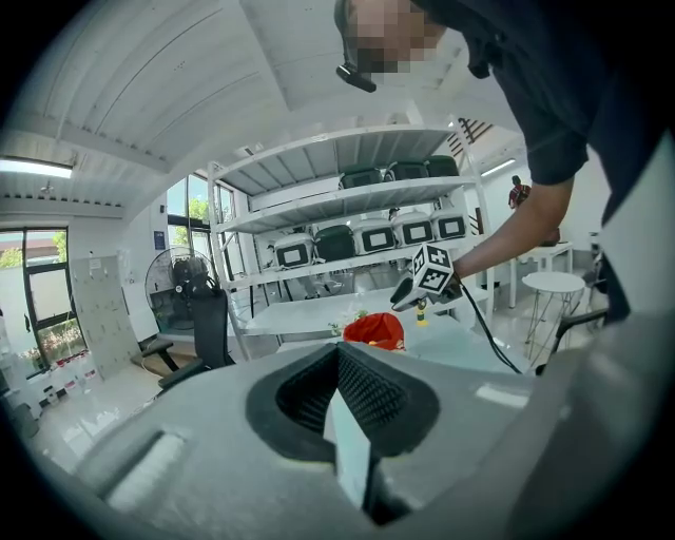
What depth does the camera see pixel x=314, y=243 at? Roughly 111.8 cm.
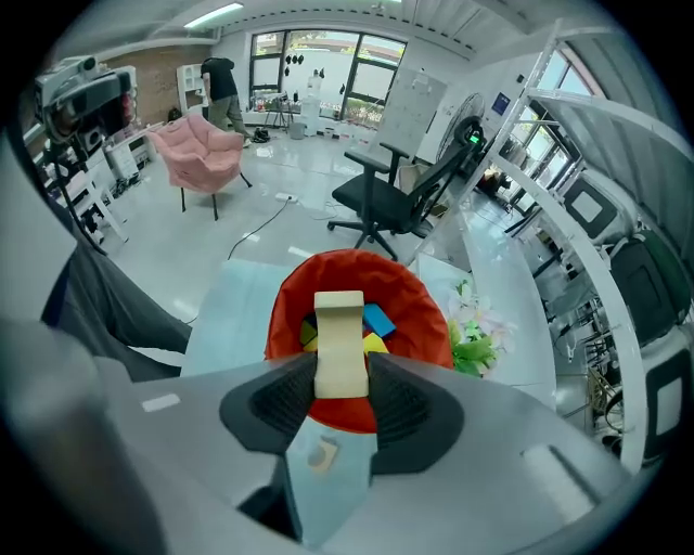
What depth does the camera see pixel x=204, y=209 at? Roughly 120.9 cm.
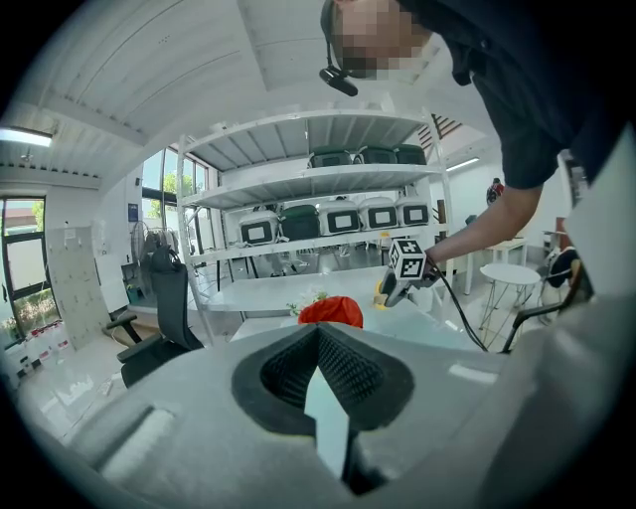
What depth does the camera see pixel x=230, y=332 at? Roughly 156.2 cm.
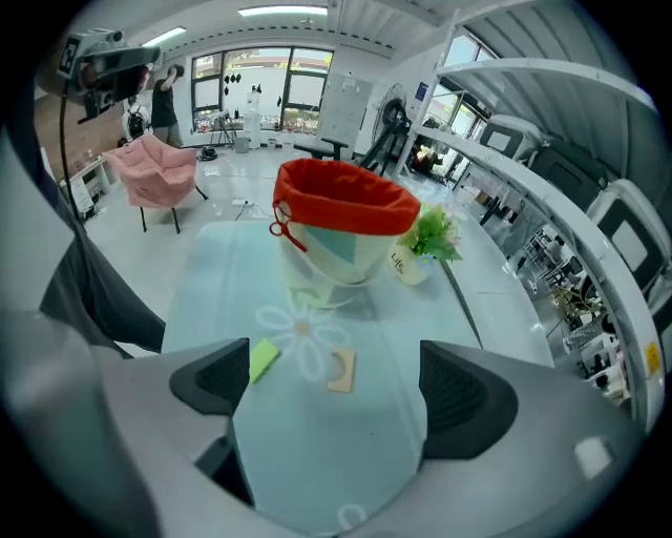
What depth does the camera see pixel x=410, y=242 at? Roughly 27.2 cm.
